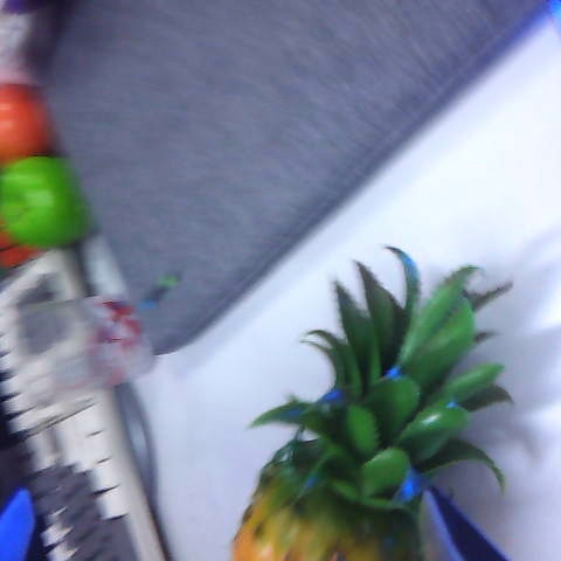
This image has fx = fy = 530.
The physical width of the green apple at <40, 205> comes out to 7.0 cm.
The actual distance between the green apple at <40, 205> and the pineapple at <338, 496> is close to 34.8 cm.
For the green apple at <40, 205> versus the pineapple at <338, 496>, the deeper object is the green apple.
